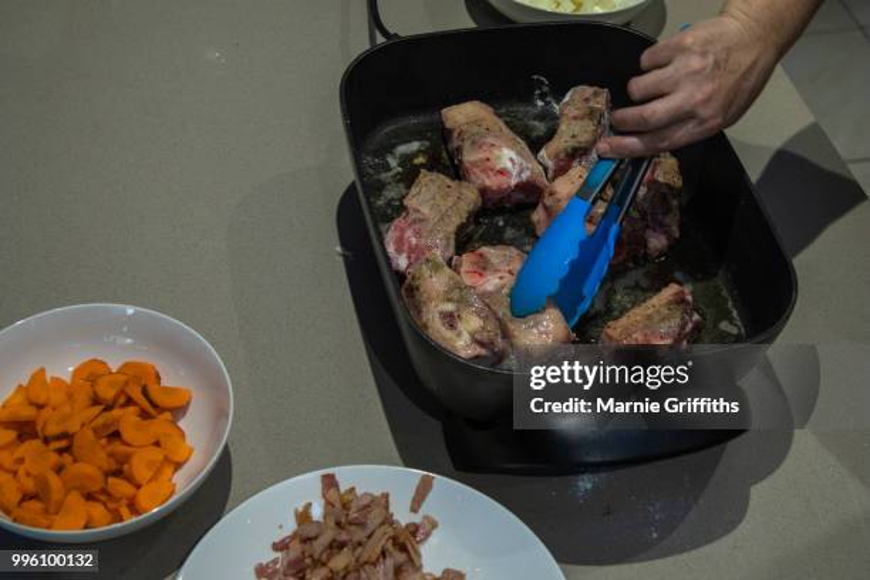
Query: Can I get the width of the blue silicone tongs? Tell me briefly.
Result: To fit around the blue silicone tongs, the fingers should spread 2.0 inches.
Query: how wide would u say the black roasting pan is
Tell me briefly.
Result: The span of the black roasting pan from edge to edge is 13.4 inches.
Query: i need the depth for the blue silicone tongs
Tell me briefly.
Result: The z-distance from the camera to the blue silicone tongs is 38.1 inches.
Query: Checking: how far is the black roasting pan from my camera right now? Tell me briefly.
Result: The depth of the black roasting pan is 45.6 inches.
